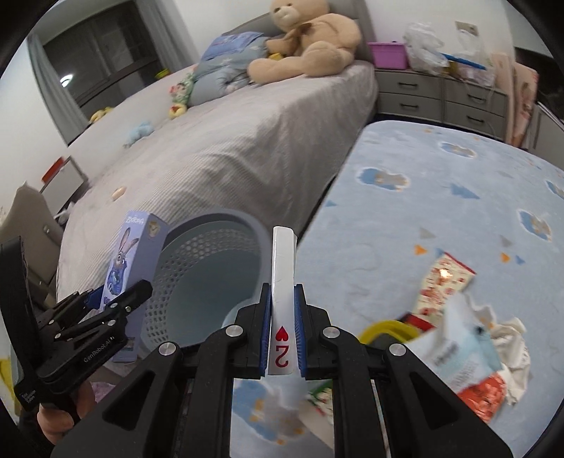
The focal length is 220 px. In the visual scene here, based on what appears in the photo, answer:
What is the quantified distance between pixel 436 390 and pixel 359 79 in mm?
1274

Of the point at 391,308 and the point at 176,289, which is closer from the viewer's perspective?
the point at 391,308

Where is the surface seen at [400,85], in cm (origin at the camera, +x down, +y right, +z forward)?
(-95.7, 75.2, 97.6)

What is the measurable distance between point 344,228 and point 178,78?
213.1 centimetres

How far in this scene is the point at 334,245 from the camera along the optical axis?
262 millimetres

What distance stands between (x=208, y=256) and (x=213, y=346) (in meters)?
0.375

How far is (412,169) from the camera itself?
0.309 metres

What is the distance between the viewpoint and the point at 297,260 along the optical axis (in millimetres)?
264

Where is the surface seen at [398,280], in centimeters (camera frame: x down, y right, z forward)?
(4.8, 12.5, 20.6)

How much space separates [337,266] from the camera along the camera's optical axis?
0.241 metres

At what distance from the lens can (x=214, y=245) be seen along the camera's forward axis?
404mm

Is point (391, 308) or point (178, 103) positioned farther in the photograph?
point (178, 103)

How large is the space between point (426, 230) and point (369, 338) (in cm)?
17.3

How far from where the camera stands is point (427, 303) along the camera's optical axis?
137 mm

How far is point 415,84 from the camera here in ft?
2.970

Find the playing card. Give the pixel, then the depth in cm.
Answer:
[282, 282], 11.5 cm

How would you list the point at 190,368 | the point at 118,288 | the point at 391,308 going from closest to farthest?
the point at 190,368, the point at 118,288, the point at 391,308

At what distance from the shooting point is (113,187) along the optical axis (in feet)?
1.941
